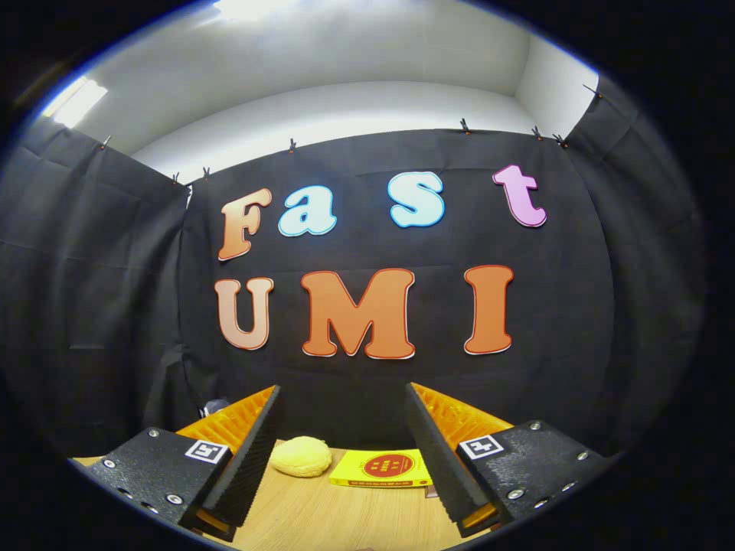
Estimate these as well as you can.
1. Need to know if point column 380, row 339 is further from the camera than the flat yellow packet @ column 383, row 468.
Yes
2. Which is farther from the spot the photo was taken from, point column 427, row 275 or point column 191, row 291?
Point column 191, row 291 is the more distant one.
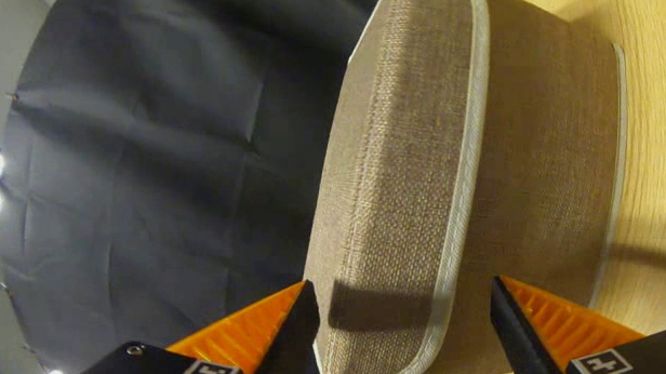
3. Need to know if point column 560, row 231 is further from the camera than point column 239, row 115.
No
4. Which is farther from the spot the photo was taken from, the storage box @ column 554, row 171 or point column 293, row 8?
Point column 293, row 8 is the more distant one.
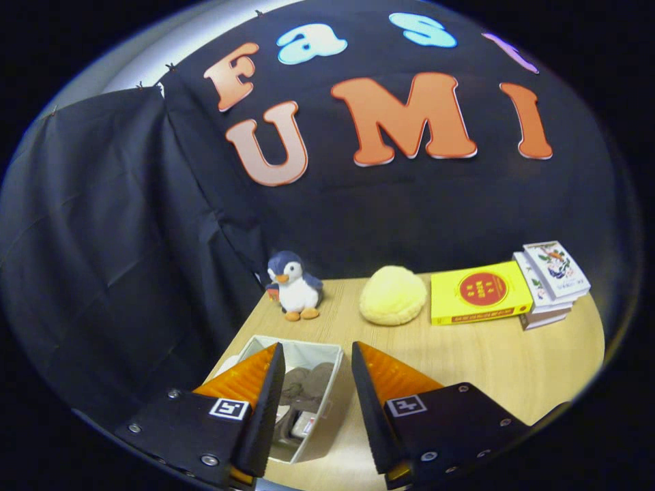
5. Need to know if the storage box @ column 330, row 354 is further from the camera than the yellow box @ column 479, row 292.
No
6. Which is farther from the spot the photo was taken from, the yellow round cushion @ column 393, row 294 or the plush penguin @ column 294, row 285?
The plush penguin is the more distant one.
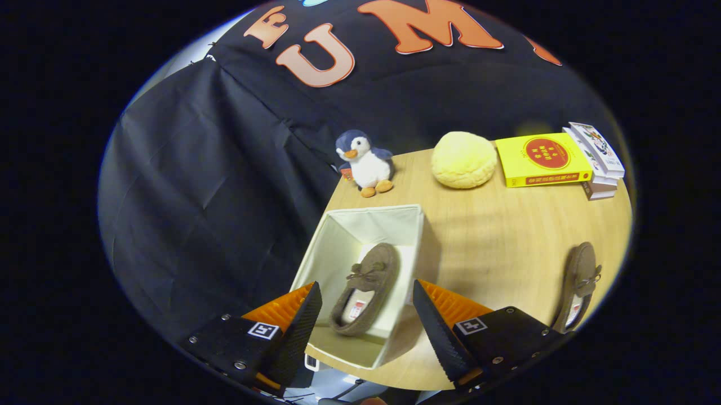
7. Need to know if the toy penguin @ column 365, row 163 is further from the camera than the round yellow cushion @ column 464, row 159.
Yes
8. Which is farther from the spot the photo was taken from, the pale wooden table @ column 495, row 236 or point column 337, row 89?
Point column 337, row 89 is the more distant one.
